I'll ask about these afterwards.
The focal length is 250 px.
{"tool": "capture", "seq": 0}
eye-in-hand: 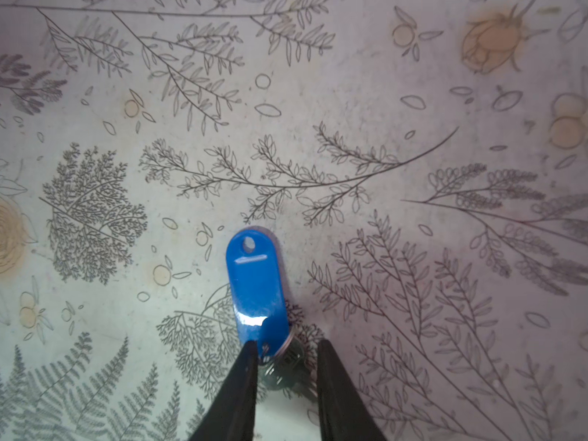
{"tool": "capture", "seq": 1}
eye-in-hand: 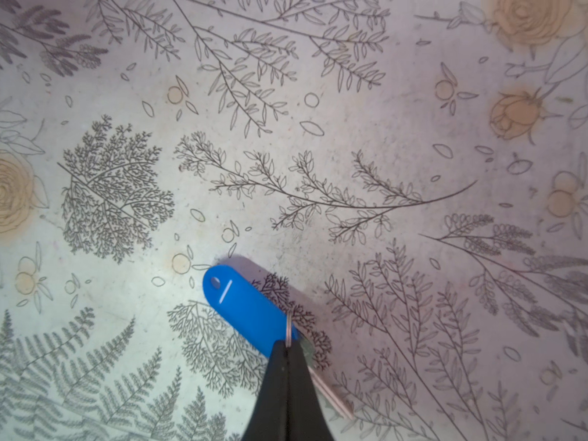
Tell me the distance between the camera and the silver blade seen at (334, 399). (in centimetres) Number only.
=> 11.1
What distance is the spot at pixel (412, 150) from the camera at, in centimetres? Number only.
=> 10.6
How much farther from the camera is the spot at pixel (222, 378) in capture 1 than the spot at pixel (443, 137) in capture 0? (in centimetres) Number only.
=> 2.4
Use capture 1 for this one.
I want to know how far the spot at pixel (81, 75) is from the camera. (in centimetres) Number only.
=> 11.2
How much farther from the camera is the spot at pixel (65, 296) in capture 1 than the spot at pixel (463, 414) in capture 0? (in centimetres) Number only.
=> 2.3
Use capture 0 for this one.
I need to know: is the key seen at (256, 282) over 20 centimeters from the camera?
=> no
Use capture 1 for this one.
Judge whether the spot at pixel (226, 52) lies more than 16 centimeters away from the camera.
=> no
